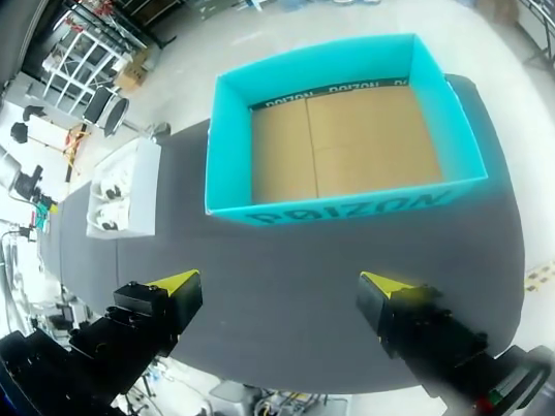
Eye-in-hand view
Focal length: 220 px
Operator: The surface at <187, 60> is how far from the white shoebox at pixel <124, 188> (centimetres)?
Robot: About 231.4 centimetres.
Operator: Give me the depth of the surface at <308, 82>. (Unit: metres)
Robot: Around 0.401 metres.
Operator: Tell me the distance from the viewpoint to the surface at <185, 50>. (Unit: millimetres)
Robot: Maybe 2136 millimetres.
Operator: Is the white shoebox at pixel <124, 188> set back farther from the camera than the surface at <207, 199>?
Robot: Yes
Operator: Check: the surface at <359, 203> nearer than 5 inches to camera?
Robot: No
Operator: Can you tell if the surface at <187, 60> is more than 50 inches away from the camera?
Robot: Yes
